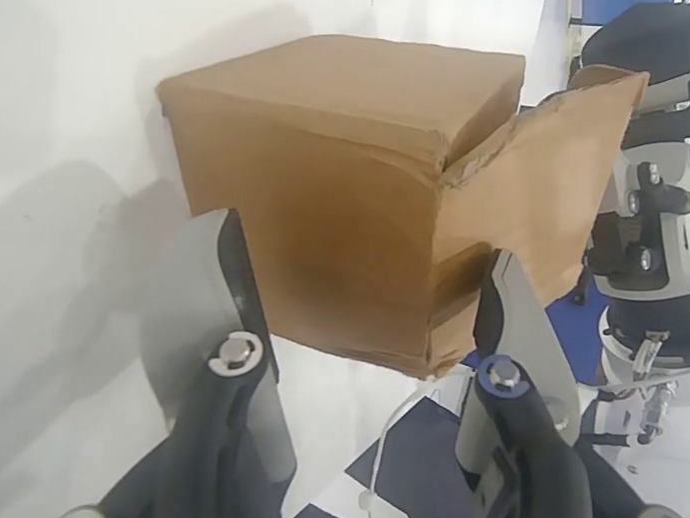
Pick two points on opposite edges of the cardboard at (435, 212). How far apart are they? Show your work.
Physical size ≈ 13.1 cm
Edges: (183, 181), (589, 231)
Size in the image = sqrt((589 - 183)^2 + (231 - 181)^2) = 409 px
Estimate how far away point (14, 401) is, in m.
0.110
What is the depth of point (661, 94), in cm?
22.7
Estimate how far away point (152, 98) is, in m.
0.127
